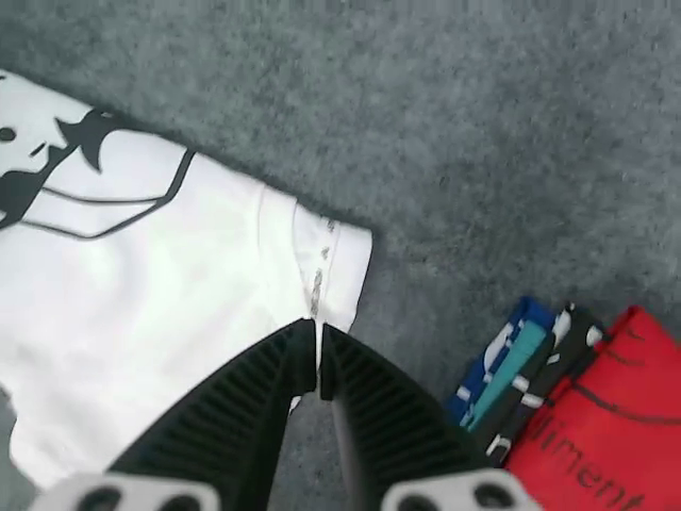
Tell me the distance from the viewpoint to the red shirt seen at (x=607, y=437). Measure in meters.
I'd estimate 0.237 m.
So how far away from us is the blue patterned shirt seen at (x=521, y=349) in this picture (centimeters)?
Around 26.7 cm.
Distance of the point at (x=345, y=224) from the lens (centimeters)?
About 27.0 cm from the camera.
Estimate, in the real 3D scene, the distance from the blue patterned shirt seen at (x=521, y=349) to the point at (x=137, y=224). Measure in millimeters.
Best guess: 214 mm.
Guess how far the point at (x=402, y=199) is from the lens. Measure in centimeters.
The camera is 27.3 cm from the point at (x=402, y=199).
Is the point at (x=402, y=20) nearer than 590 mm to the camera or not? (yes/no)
yes
